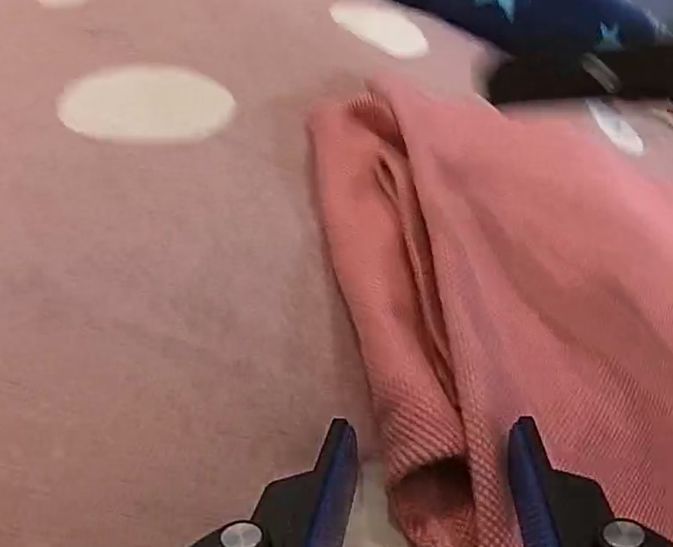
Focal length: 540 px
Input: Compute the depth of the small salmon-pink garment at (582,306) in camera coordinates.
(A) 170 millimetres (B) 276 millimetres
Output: A
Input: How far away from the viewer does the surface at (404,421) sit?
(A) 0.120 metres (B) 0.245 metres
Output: A
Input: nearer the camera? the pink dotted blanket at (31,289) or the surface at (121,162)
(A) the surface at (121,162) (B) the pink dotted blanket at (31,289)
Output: B
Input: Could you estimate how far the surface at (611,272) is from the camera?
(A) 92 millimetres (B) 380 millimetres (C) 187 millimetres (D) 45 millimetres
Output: C
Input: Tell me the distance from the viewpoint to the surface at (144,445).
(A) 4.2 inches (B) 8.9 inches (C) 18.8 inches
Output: A
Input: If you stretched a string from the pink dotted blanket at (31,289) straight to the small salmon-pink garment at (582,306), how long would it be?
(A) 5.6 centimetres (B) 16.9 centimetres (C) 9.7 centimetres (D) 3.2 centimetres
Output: B
